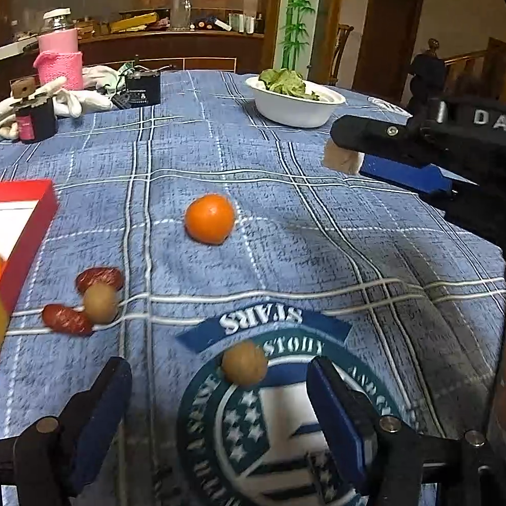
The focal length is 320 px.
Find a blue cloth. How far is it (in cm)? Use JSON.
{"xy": [285, 260], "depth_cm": 21.5}
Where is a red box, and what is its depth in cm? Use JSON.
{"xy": [26, 249], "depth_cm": 18.8}
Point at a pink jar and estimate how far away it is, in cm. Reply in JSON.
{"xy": [59, 56], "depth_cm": 36.5}
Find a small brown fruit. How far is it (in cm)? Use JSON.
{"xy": [245, 362], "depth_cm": 14.6}
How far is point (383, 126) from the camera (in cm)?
11.7
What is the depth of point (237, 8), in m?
0.945
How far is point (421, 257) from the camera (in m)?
0.230
